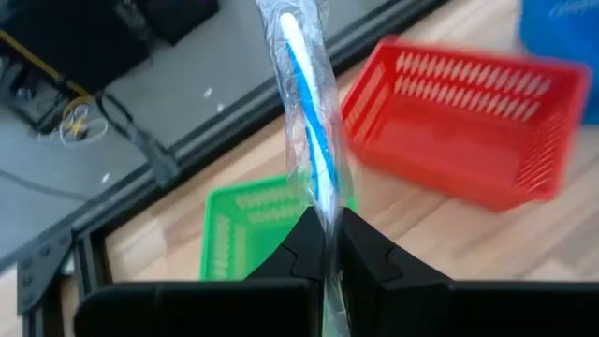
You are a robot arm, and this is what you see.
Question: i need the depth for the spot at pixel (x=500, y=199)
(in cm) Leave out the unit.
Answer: 20.5

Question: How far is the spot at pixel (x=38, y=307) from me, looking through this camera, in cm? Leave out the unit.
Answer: 27.4

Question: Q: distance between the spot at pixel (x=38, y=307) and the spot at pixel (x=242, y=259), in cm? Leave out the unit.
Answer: 19.9

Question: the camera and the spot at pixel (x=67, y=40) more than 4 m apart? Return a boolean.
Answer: false

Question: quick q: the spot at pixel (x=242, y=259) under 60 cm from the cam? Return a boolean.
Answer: true

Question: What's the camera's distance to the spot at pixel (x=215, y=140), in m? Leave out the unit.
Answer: 0.321

